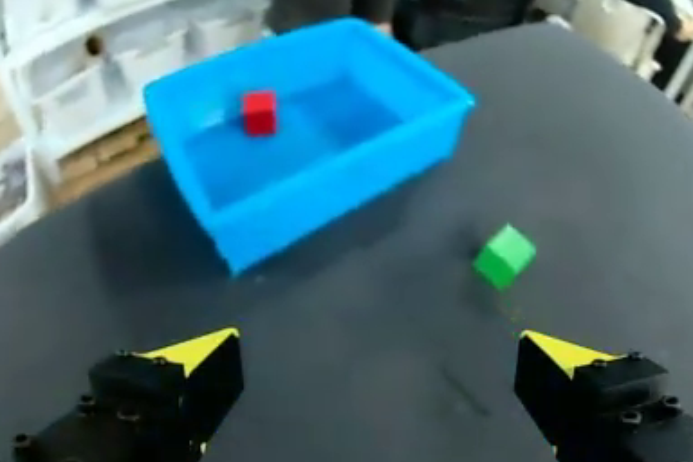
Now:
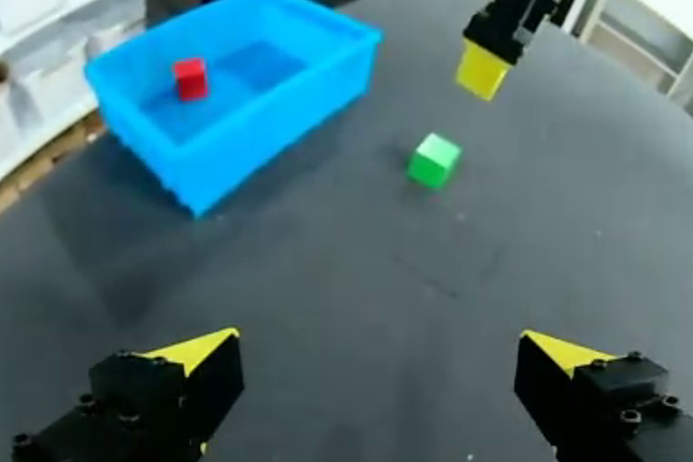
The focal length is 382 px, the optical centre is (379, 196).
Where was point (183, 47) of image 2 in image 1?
[256, 77]
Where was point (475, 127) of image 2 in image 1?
[559, 218]
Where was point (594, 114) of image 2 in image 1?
[691, 209]
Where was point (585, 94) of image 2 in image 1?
[685, 184]
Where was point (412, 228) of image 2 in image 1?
[462, 332]
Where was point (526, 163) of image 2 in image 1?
[607, 267]
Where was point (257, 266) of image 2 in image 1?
[284, 343]
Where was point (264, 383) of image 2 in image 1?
out of view
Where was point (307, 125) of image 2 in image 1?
[375, 190]
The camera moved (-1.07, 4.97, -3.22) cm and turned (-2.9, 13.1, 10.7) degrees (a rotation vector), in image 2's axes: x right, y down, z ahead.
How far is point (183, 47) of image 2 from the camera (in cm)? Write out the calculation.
Match in image 1: (256, 77)
Lens distortion: too large to triangulate
Depth by eye ≈ 32.4 cm
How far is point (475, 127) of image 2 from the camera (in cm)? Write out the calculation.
Match in image 1: (559, 218)
Lens distortion: too large to triangulate
Depth by eye ≈ 39.0 cm
